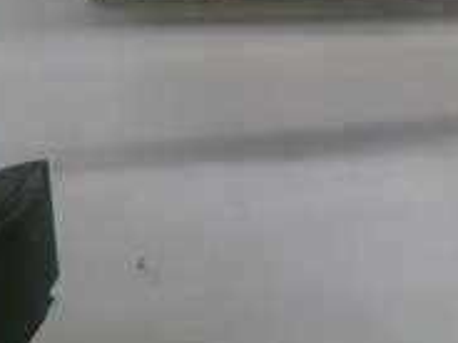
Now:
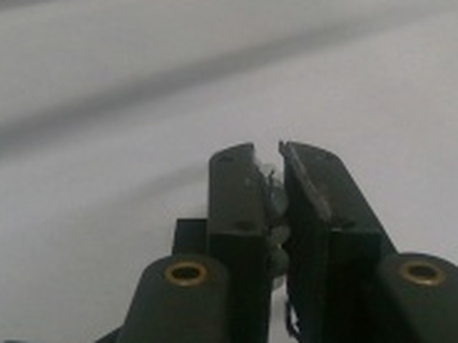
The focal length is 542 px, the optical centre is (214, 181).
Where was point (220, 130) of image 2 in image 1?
out of view
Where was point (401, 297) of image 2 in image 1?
on the gripper
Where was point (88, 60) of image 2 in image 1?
[402, 91]
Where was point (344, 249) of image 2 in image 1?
on the gripper
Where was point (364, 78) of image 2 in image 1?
out of view
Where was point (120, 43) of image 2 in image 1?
[427, 82]
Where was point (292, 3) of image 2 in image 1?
out of view
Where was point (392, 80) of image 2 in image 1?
out of view
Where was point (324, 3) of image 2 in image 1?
out of view
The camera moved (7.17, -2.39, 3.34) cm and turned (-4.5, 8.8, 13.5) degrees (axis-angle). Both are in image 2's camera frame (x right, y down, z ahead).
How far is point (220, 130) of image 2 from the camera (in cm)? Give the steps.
Match in image 1: out of view, so can't triangulate
Depth ≈ 17.3 cm
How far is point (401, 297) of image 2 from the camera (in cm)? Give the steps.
Match in image 1: it moves with the camera, so can't triangulate
Depth ≈ 6.9 cm
